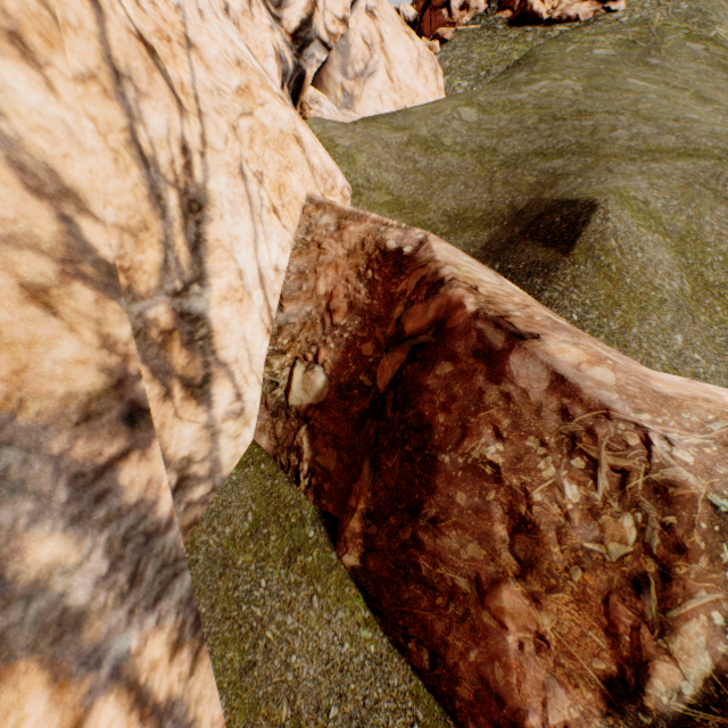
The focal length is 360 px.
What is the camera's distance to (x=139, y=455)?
321 cm

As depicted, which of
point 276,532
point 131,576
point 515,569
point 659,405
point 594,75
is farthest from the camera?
point 594,75

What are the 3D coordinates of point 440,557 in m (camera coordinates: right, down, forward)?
(0.78, 1.96, 3.68)

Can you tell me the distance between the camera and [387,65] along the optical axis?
56.3ft

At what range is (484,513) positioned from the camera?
3.53 meters

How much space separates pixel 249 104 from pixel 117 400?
21.0 ft

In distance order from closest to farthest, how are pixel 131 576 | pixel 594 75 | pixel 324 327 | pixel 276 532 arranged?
pixel 131 576, pixel 276 532, pixel 324 327, pixel 594 75

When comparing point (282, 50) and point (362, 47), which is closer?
point (282, 50)

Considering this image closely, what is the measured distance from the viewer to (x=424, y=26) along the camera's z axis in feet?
181

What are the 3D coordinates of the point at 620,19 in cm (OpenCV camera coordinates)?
(2823, -3787, 4006)

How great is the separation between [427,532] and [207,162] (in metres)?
6.10

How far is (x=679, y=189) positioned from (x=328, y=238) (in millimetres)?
6951

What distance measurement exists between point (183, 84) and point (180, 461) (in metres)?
5.52

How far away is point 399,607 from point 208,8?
34.0 feet

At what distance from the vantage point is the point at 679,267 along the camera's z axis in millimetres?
6043

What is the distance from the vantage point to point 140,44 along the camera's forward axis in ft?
14.7

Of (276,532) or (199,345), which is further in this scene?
(199,345)

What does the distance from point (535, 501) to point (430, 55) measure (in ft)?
85.6

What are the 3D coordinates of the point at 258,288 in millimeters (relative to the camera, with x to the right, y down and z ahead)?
(-1901, -1367, 6578)

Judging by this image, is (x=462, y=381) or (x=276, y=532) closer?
(x=462, y=381)

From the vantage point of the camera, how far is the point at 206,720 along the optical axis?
3387 millimetres

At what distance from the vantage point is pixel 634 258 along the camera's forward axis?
19.4 feet

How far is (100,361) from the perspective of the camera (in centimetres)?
302
